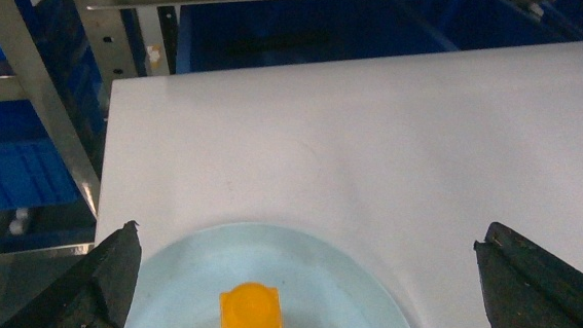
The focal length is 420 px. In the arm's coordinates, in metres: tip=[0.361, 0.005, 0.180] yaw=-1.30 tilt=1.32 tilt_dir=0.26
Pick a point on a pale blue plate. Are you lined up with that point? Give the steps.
Pale blue plate: at (364, 306)
Spot straight below the gripper: below the image
Error right in the image ≈ 0.048 m
Error up in the image ≈ 0.053 m
Image right, in the arm's axes = (cos(yaw), sin(yaw)) = (cos(-1.30), sin(-1.30)) = (0.267, -0.964)
Image up, in the arm's axes = (-sin(yaw), cos(yaw)) = (0.964, 0.267)
Move = error right * image right + error up * image up = 0.048 * (0.267, -0.964) + 0.053 * (0.964, 0.267) = (0.064, -0.032) m
Target = tip + move = (0.361, 0.005) + (0.064, -0.032) = (0.425, -0.027) m
Distance to move = sqrt(0.064^2 + (-0.032)^2) = 0.072 m
Lined up (within 0.02 m)? 0.072 >= 0.02, so no
